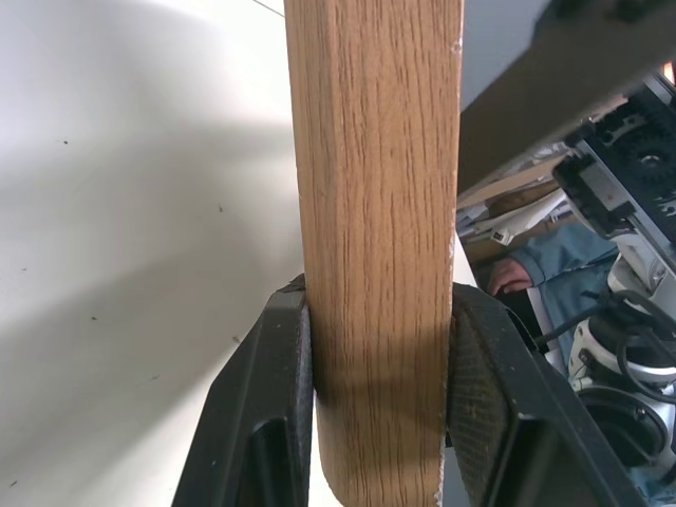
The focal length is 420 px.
- the point at [402, 121] camera distance: 68 mm
- viewer distance to the point at [236, 222]: 215 mm
- est. distance the point at [320, 313] to the point at [236, 222]: 149 mm
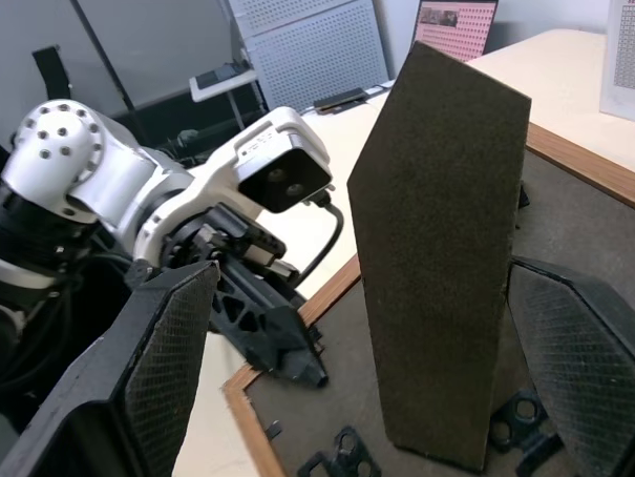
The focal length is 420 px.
- the point at [392, 115] camera distance: 108 mm
- viewer distance to the point at [480, 302]: 112 mm
- est. distance the point at [500, 144] to the point at [142, 463]: 99 mm
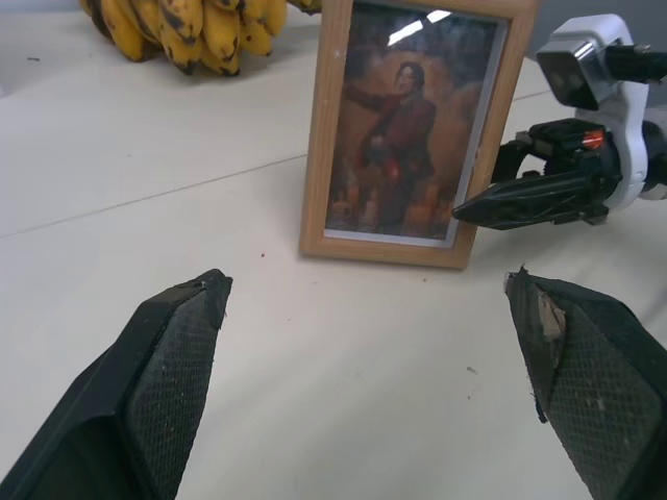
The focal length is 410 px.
- the point at [465, 361] camera distance: 227 mm
- viewer distance to the point at [357, 147]: 249 mm
- est. distance the point at [423, 21] to the point at [264, 38]: 262 mm
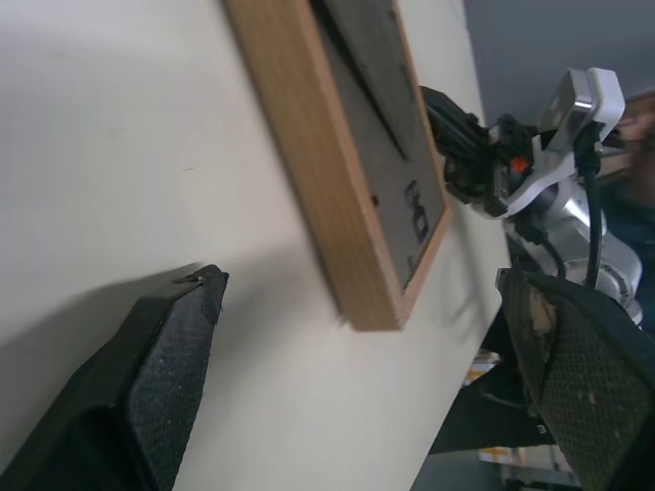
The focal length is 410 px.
- the point at [331, 18] camera distance: 124 mm
- viewer distance to the point at [193, 113]: 104 mm
- est. distance the point at [398, 239] to the point at [612, 281]: 236 mm
